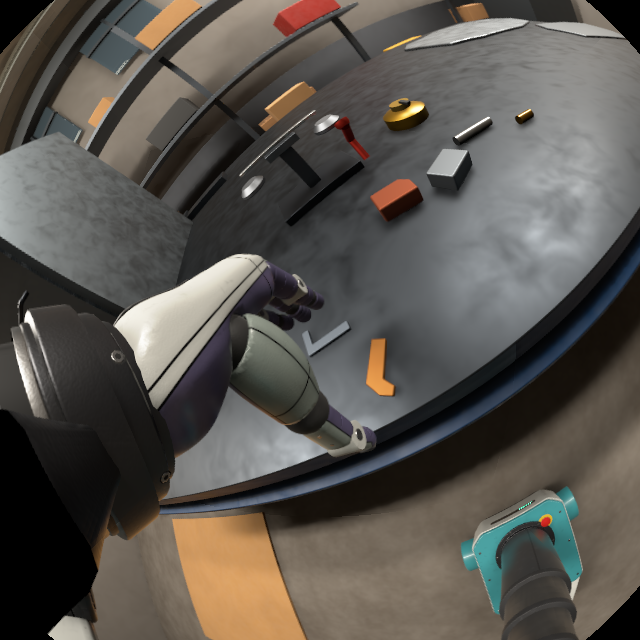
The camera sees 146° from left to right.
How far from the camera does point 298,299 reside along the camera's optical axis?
173mm

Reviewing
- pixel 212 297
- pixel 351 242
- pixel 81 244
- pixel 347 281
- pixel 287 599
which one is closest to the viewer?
pixel 212 297

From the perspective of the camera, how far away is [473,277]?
0.680ft

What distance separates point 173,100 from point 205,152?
844 mm

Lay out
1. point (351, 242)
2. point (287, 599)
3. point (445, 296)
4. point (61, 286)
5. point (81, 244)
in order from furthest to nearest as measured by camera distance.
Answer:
point (287, 599), point (81, 244), point (61, 286), point (351, 242), point (445, 296)

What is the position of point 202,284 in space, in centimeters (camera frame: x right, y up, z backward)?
(-4.1, 1.2, -8.1)

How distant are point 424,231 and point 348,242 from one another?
0.357 ft

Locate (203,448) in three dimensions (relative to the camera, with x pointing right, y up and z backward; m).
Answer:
(-0.196, -0.216, -0.351)

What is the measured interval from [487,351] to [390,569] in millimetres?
1180

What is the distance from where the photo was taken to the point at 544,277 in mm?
160

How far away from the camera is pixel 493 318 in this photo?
0.18 metres

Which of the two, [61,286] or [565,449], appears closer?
[61,286]

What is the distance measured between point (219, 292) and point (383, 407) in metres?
0.19

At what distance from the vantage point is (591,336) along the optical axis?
1.895 ft

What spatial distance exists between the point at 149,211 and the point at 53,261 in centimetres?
59.7

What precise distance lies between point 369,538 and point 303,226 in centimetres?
122.7

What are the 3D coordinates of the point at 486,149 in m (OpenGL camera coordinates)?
(0.238, 0.244, -0.243)

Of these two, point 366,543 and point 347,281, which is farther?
point 366,543

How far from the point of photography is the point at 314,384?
98 mm

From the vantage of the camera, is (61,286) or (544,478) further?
(544,478)

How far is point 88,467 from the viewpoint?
0.01m

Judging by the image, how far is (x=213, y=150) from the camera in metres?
2.35

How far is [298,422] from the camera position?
0.10 m
